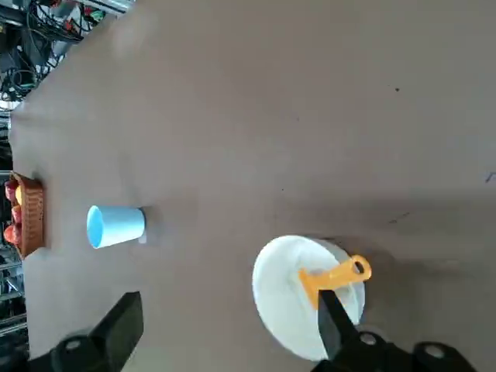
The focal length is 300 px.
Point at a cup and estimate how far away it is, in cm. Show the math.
Pixel: (111, 225)
Endpoints: (87, 227), (144, 227)
Size in pixels = 144 - 87 = 57 px
Real size ≈ 10.2 cm
Distance from the camera = focal length · real size / size in pixels = 300 · 10.2 / 57 = 53.7 cm
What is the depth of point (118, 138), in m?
0.617
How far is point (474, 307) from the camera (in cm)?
23.8
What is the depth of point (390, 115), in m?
0.269
